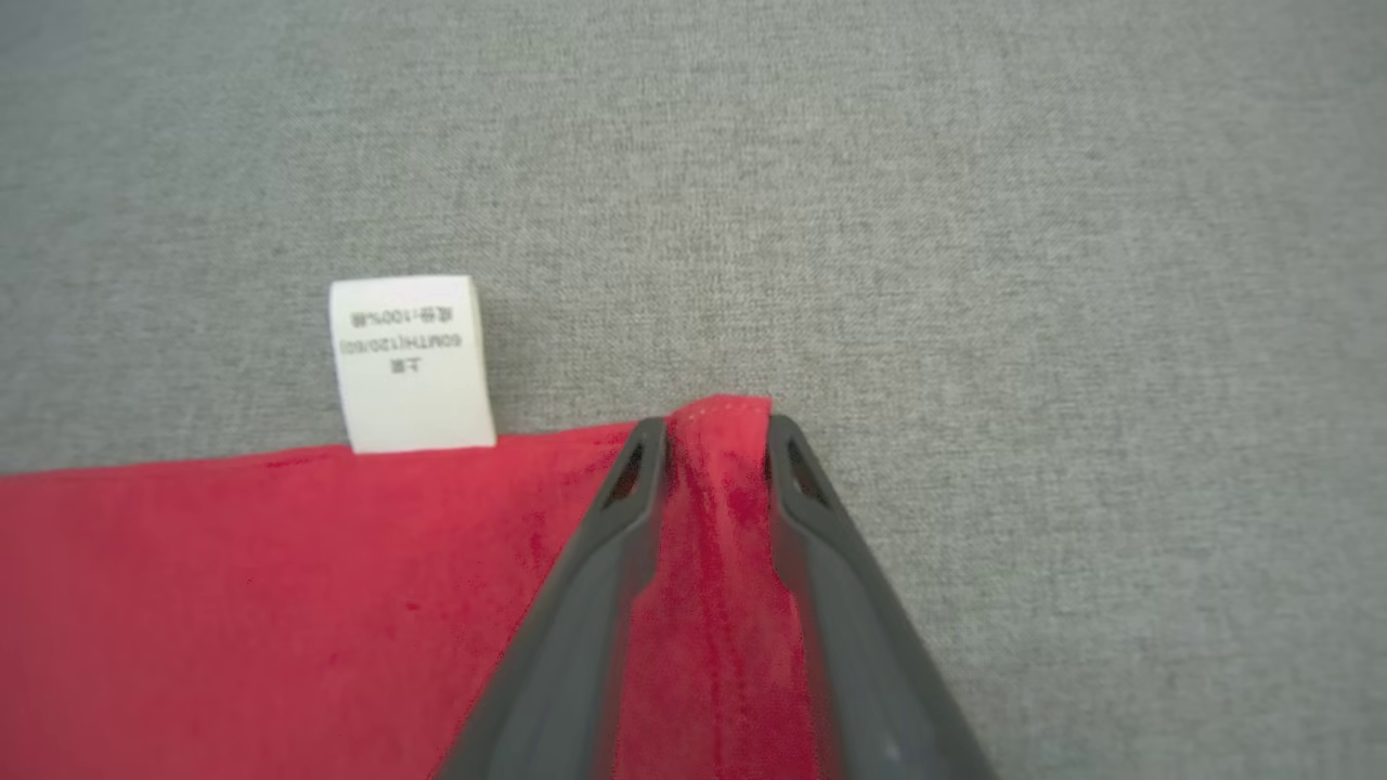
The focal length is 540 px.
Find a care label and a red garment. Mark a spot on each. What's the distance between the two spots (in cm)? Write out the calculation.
Care label: at (406, 317), depth: about 9.2 cm
Red garment: at (262, 602), depth: about 9.6 cm
Gap across the image: about 6.0 cm
Depth gap = 9.6 - 9.2 = 0.4 cm
Distance = sqrt(gap across the image^2 + depth gap^2) = sqrt(6.0^2 + 0.4^2) = 6.0 cm
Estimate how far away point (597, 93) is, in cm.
13.2
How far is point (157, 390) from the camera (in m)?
0.11
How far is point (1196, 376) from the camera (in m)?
0.11
